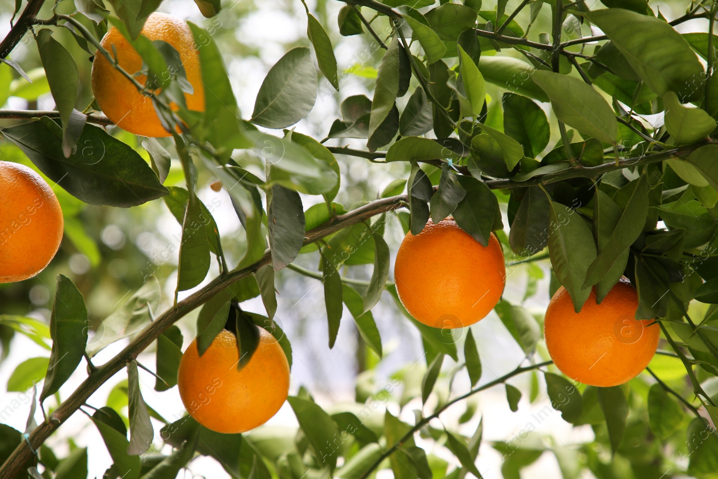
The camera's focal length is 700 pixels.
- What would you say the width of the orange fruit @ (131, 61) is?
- 3.2 in
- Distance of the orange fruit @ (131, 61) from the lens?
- 17.9 in
